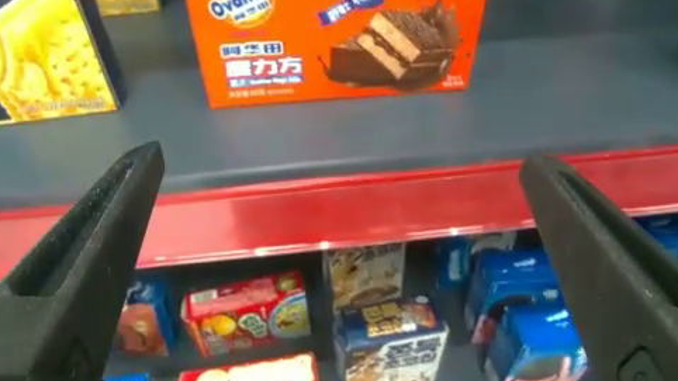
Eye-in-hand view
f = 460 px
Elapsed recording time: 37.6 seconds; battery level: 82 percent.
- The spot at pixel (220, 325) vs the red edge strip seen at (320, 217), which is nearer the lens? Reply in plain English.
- Of the spot at pixel (220, 325) and the red edge strip seen at (320, 217), nearest the camera position is the red edge strip seen at (320, 217).
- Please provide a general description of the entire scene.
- The scene shows dark shelving stocked with colourful packaged goods, viewed between two dark gripper fingers. An upper shelf holds larger boxes, while several smaller red, blue and light-coloured packages lie below it.
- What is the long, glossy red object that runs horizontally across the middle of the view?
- It is the front edge strip of a shelf.
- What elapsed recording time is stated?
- 37.6 seconds
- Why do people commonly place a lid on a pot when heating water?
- A lid retains heat and steam, which helps the water boil sooner.
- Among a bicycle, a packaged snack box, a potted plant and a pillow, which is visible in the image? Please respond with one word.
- Box
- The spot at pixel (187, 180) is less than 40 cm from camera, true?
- Yes
